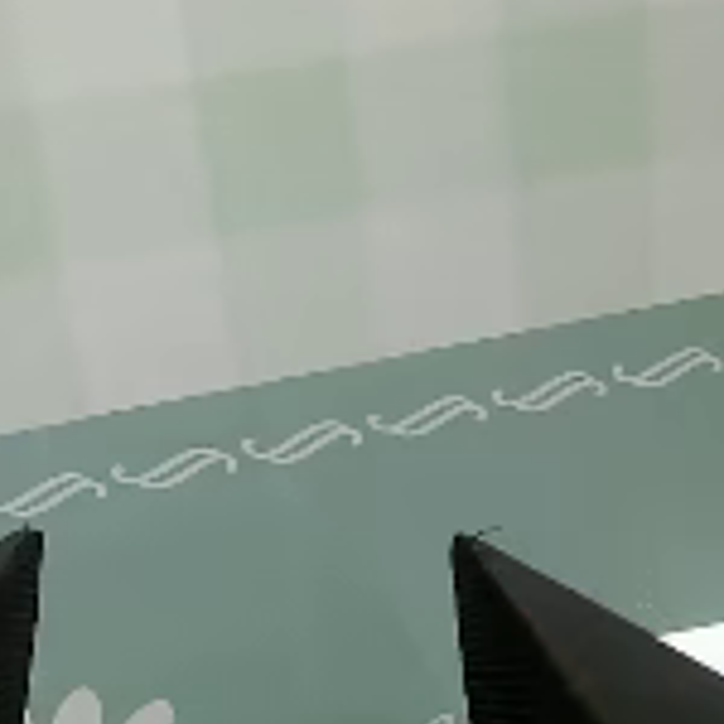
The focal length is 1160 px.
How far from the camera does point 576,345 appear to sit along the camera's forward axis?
320 millimetres

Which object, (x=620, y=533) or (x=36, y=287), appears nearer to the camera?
(x=36, y=287)

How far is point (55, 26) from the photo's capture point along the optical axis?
265 millimetres

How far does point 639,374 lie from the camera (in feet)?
1.07

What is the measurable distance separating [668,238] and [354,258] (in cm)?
8.6

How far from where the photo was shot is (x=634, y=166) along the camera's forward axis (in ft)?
1.02

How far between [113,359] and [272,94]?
0.08 m

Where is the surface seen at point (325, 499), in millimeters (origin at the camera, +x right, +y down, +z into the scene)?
(-10, 37, 311)

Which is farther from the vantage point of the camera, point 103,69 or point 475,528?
point 475,528

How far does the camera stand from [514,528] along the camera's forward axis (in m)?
0.33

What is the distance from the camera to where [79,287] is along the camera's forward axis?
28.0 centimetres

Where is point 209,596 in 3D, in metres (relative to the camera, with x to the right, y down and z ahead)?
(-0.041, 0.063, 0.309)

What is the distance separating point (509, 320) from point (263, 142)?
81 millimetres

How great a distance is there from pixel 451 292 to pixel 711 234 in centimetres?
7.4

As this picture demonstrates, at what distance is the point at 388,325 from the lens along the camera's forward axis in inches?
11.98

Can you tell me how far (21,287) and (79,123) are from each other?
0.137ft

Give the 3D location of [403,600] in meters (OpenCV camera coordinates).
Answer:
(0.011, 0.067, 0.325)

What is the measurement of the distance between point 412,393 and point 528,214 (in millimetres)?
55

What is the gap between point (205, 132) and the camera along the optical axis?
0.917ft

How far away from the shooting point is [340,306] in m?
0.30
